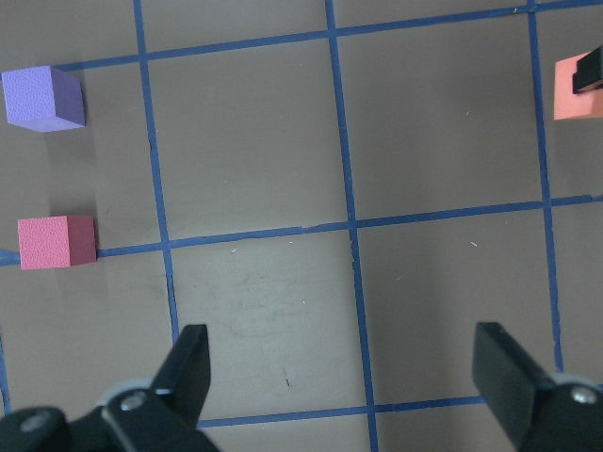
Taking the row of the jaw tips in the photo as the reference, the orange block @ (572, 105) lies above it.
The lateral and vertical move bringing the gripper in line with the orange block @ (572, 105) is 229 millimeters right and 95 millimeters up.
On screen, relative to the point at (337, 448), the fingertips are higher.
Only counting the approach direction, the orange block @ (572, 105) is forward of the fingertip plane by 284 millimeters.
